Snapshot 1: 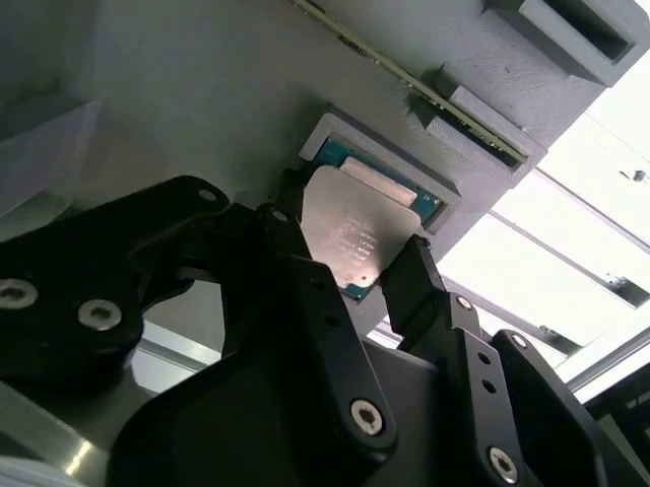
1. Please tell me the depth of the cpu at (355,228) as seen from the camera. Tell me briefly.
Looks like 143 millimetres.
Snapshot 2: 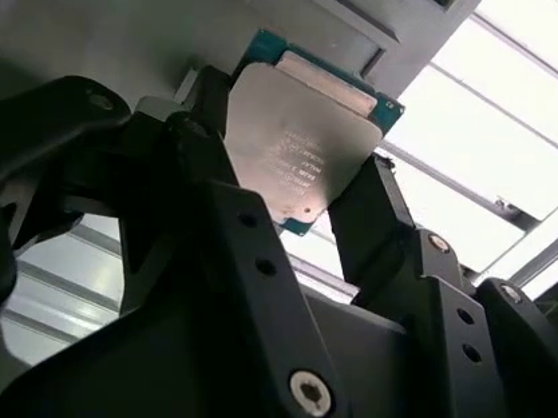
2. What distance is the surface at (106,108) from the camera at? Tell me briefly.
The depth is 102 millimetres.
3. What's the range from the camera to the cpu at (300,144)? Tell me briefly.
142 millimetres or so.
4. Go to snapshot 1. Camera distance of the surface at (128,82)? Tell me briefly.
The camera is 135 millimetres from the surface at (128,82).
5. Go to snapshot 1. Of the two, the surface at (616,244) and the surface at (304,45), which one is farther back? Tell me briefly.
The surface at (616,244).
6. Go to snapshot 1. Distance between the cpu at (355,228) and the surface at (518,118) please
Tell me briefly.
approx 67 millimetres
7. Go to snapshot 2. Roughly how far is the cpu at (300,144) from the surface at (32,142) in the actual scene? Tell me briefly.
The distance is about 74 millimetres.
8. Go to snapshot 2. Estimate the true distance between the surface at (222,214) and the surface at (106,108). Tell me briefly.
Straight line: 38 millimetres.
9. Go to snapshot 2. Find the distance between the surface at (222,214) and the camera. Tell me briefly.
About 83 millimetres from the camera.
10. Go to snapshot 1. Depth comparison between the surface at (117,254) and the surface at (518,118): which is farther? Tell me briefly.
The surface at (518,118), it's more distant.
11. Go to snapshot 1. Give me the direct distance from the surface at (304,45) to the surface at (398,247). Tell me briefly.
Roughly 75 millimetres in a straight line.
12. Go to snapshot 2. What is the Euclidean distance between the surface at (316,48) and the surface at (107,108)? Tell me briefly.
~99 millimetres
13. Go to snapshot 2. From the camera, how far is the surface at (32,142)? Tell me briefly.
Depth: 84 millimetres.
